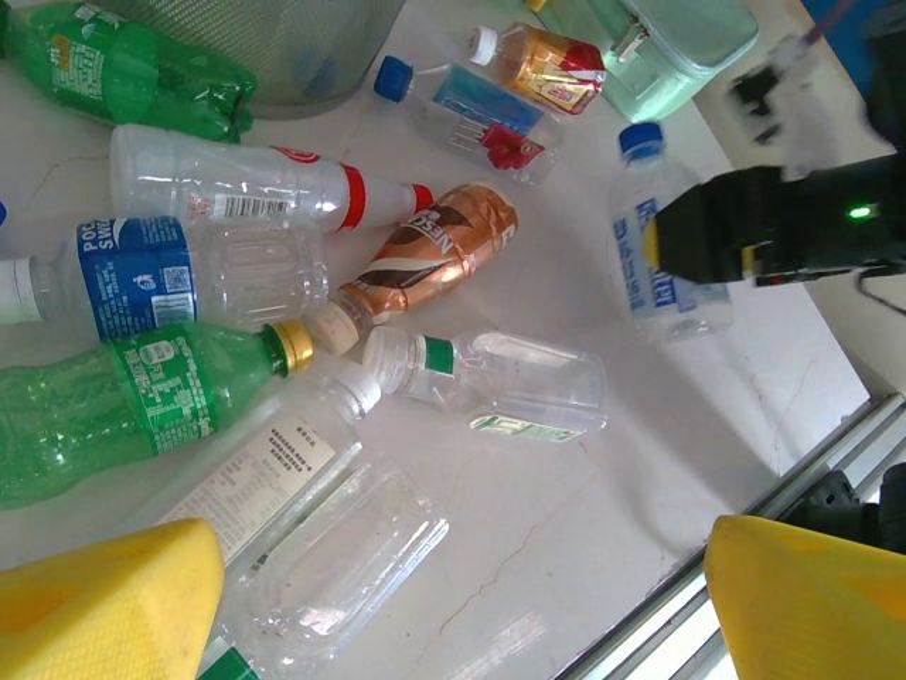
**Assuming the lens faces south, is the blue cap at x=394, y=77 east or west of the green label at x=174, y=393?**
west

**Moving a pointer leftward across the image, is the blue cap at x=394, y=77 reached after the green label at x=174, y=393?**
no

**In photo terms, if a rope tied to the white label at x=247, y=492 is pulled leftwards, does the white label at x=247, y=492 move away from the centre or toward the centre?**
away from the centre

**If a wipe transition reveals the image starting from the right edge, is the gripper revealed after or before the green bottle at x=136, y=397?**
before

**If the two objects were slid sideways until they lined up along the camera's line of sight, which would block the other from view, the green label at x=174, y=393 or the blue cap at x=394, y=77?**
the green label

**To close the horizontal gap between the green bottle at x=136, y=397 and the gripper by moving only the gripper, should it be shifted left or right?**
left

